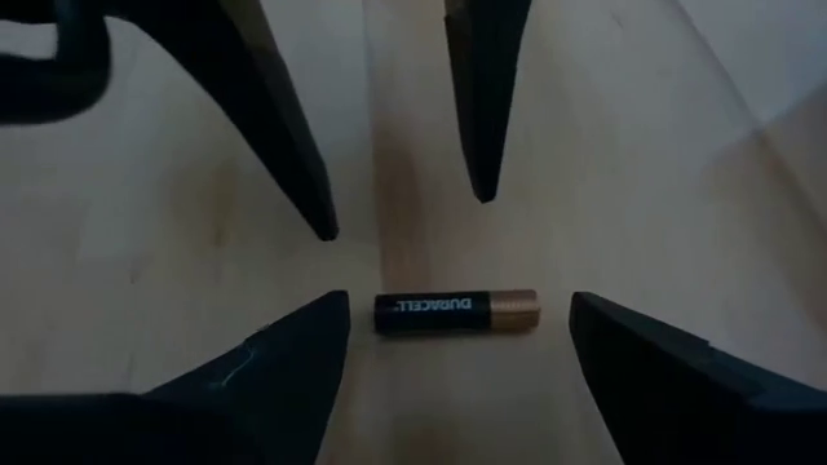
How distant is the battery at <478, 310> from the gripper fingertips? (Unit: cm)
0.7cm
